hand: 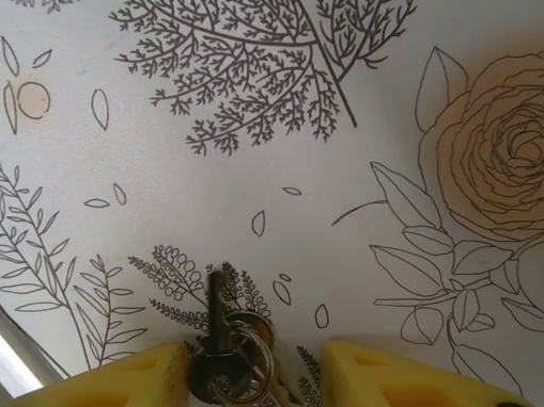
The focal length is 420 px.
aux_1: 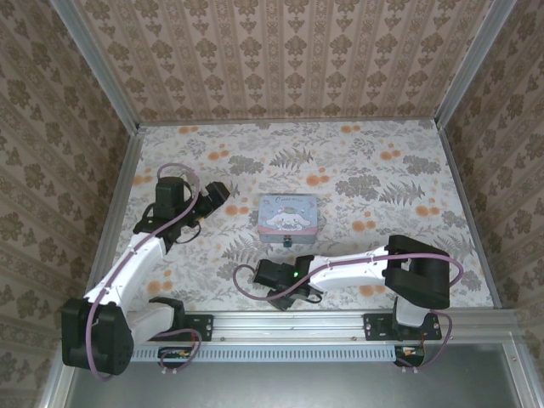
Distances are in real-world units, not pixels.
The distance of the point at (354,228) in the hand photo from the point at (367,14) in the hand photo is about 4.2 cm.
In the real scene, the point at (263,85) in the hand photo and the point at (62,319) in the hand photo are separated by 6.7 cm, point to point.
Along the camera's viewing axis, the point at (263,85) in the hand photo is 8.2 cm out.
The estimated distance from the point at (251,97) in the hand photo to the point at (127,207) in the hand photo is 3.4 cm.
